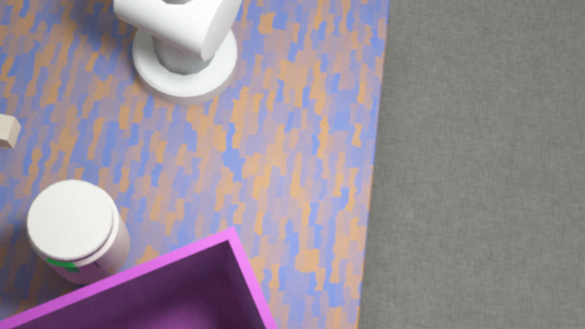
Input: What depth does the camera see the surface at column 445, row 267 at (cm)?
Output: around 171.8 centimeters
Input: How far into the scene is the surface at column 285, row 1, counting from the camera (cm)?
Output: around 99.4 centimeters
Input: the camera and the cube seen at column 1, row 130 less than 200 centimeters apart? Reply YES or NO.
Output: YES
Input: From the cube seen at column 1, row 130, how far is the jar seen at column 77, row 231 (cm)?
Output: around 20.7 centimeters
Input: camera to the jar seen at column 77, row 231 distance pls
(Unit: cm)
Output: around 74.3 centimeters
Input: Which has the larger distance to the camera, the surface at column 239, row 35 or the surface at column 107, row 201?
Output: the surface at column 239, row 35
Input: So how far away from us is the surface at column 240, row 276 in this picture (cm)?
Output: around 73.1 centimeters
